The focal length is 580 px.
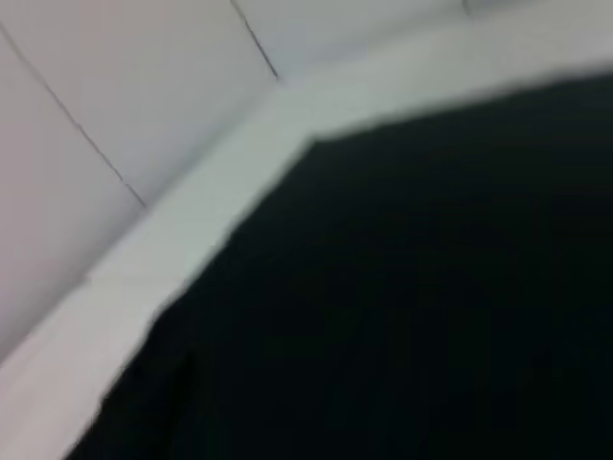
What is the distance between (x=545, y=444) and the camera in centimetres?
29.6

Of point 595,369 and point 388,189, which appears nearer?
point 595,369

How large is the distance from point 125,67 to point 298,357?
699mm

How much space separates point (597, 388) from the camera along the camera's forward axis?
306mm

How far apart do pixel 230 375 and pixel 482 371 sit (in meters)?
0.216

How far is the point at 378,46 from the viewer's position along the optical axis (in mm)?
1032

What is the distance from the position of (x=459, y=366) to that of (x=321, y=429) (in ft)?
0.324

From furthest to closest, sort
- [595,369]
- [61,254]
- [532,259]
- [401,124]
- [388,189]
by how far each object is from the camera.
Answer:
[61,254] > [401,124] > [388,189] > [532,259] > [595,369]

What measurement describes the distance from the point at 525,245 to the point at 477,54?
435 mm

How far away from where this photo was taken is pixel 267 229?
2.183ft

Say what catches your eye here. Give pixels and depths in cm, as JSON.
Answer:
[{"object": "table", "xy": [87, 86], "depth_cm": 92.5}]

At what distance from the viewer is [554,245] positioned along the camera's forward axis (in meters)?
0.407

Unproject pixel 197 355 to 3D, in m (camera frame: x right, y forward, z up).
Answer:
(-0.104, 0.529, -0.112)

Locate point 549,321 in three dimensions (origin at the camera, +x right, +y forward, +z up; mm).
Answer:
(144, 357, -55)

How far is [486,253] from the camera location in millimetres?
437

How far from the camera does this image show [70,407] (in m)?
0.585

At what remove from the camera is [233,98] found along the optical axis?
111.5 cm

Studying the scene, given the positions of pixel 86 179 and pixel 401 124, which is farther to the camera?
pixel 86 179
